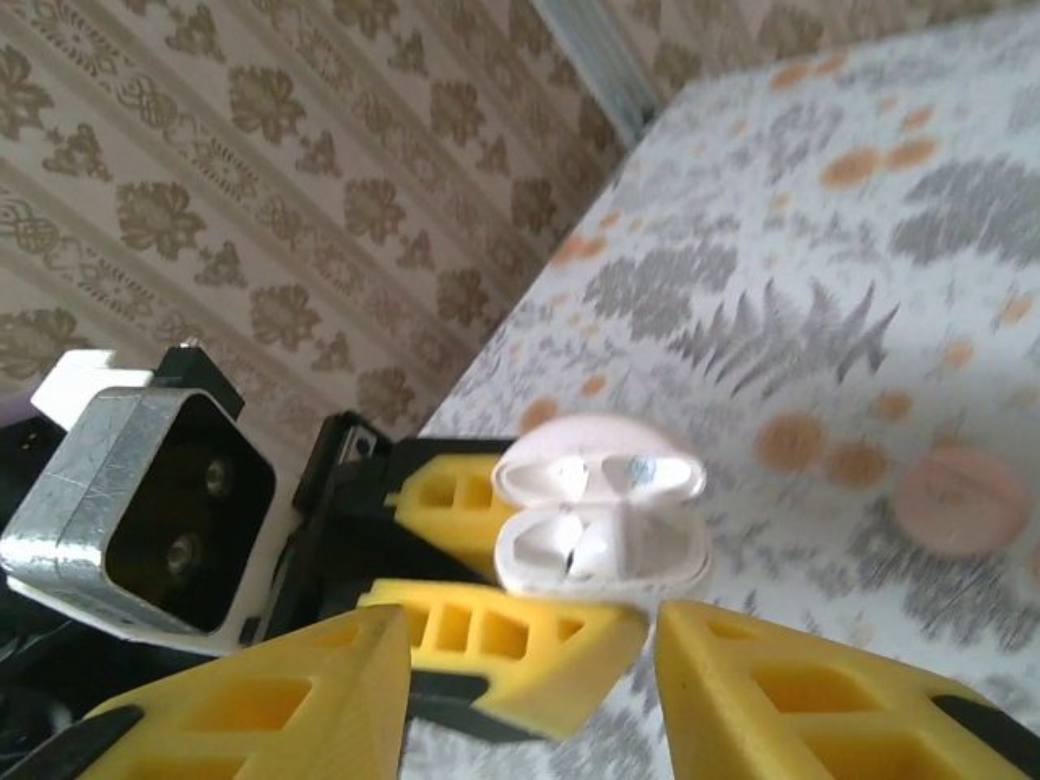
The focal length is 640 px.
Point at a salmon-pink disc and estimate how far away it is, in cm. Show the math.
Pixel: (962, 504)
Edge pixels: (932, 549), (993, 457)
Span in the image = sqrt((993 - 932)**2 + (549 - 457)**2) = 110 px
Actual span ~ 5.3 cm
Distance = focal length * actual span / span in the image = 640 * 5.3 / 110 = 30.8 cm
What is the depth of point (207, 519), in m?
0.134
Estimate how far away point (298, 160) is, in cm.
60.1
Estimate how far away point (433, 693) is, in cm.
13.4
